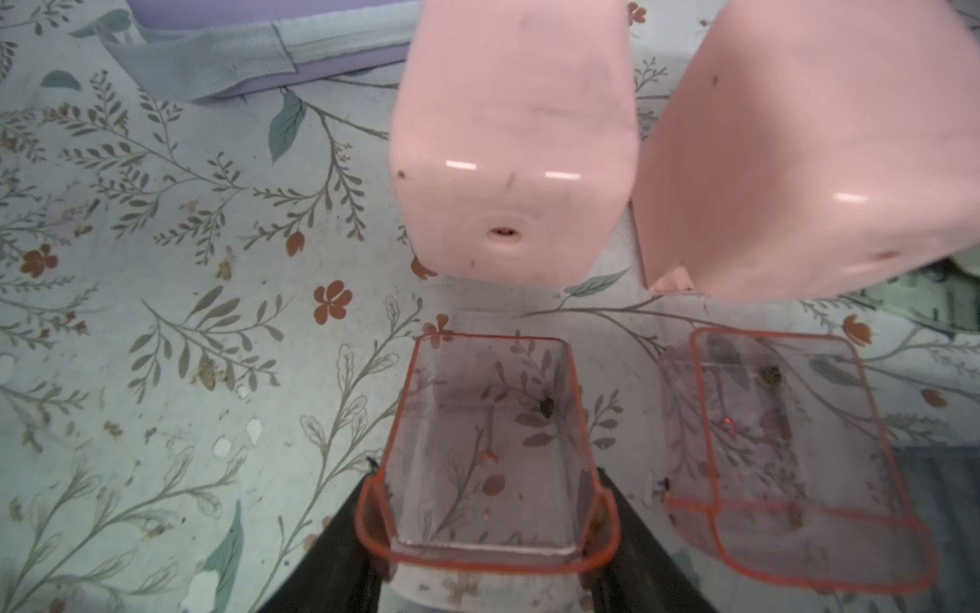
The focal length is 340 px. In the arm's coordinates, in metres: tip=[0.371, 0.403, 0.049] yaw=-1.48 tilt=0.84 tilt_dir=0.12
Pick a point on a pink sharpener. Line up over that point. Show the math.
Pink sharpener: at (508, 134)
Going straight down, the gripper lands at: (490, 486)
Error right in the picture ≈ 0.006 m
Error up in the picture ≈ 0.066 m
Picture right, in the arm's axes = (cos(yaw), sin(yaw)) = (cos(-1.48), sin(-1.48)) = (0.091, -0.996)
Picture up, in the arm's axes = (-sin(yaw), cos(yaw)) = (0.996, 0.091)
Move = error right × picture right + error up × picture up = 0.006 × (0.091, -0.996) + 0.066 × (0.996, 0.091) = (0.066, 0.000) m
Target = tip + move = (0.371, 0.403) + (0.066, 0.000) = (0.437, 0.403) m
Length of the move = √(0.066² + 0.000²) = 0.066 m
Already lined up (within 0.02 m)? 0.066 ≥ 0.02, so no
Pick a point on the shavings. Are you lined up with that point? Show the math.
Shavings: at (546, 406)
Going straight down, the gripper lands at: (490, 486)
Error right in the picture ≈ 0.021 m
Error up in the picture ≈ 0.025 m
Picture right, in the arm's axes = (cos(yaw), sin(yaw)) = (cos(-1.48), sin(-1.48)) = (0.091, -0.996)
Picture up, in the arm's axes = (-sin(yaw), cos(yaw)) = (0.996, 0.091)
Move = error right × picture right + error up × picture up = 0.021 × (0.091, -0.996) + 0.025 × (0.996, 0.091) = (0.027, -0.019) m
Target = tip + move = (0.371, 0.403) + (0.027, -0.019) = (0.398, 0.384) m
Length of the move = √(0.027² + (-0.019)²) = 0.033 m
Lined up (within 0.02 m)? 0.033 ≥ 0.02, so no
